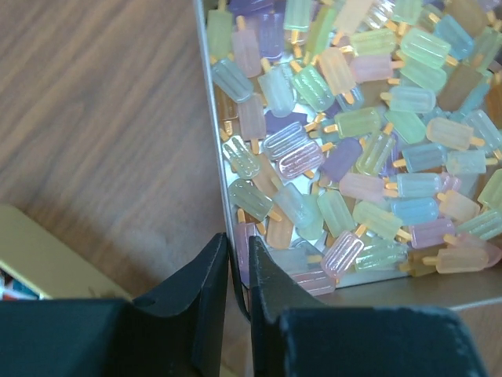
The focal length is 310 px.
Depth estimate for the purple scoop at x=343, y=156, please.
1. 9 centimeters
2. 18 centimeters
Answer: 2.
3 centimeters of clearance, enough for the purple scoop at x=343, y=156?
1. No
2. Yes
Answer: 2.
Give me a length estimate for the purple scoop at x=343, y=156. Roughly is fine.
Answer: 3 centimeters
